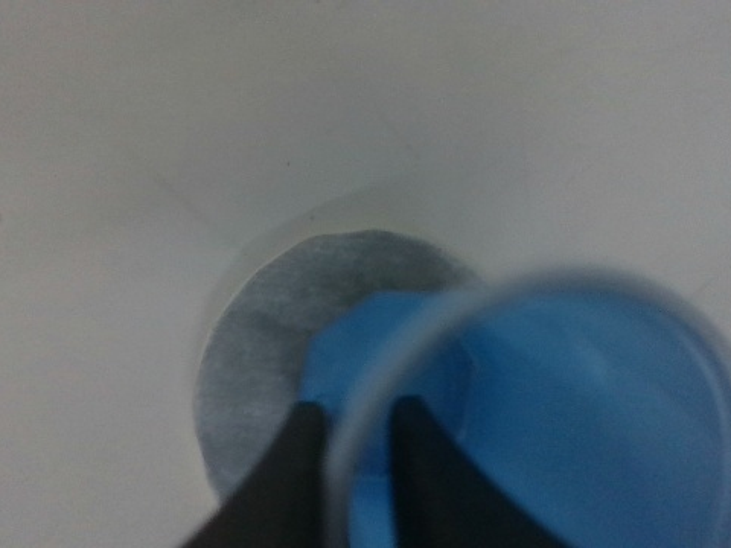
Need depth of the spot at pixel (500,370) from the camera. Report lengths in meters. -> 0.191 m
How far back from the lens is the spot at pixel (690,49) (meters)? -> 0.216 m
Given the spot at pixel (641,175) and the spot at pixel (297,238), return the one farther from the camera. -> The spot at pixel (641,175)
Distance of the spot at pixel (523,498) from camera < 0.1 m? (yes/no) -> No
